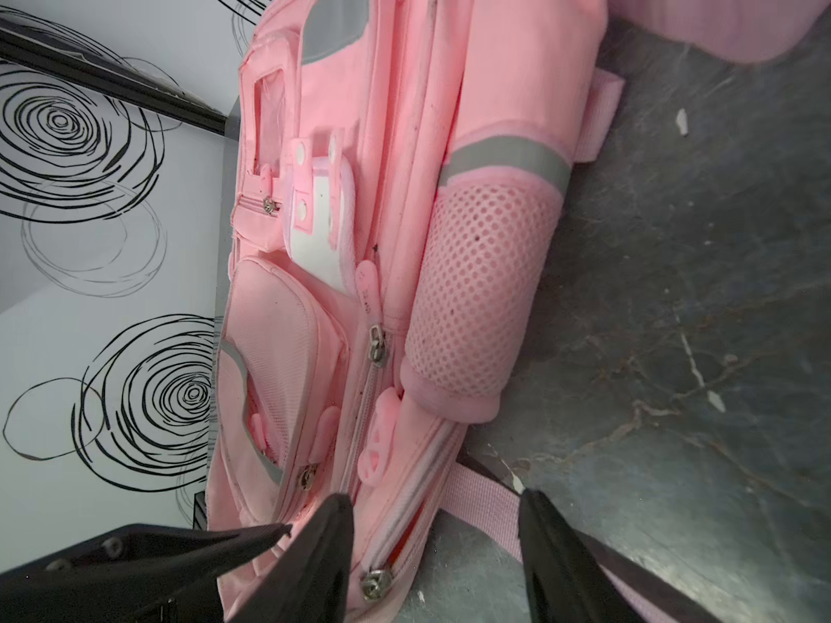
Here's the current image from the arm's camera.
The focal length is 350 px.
Aiming the tool tip at the zip slider near (376, 583) without moving forward requires 2.1 centimetres left and 6.4 centimetres down.
The lateral correction needed for the pink strap near (485, 501) is to the right.
For the fingertips to be even with the pink strap near (485, 501), the arm must advance 5.1 centimetres.
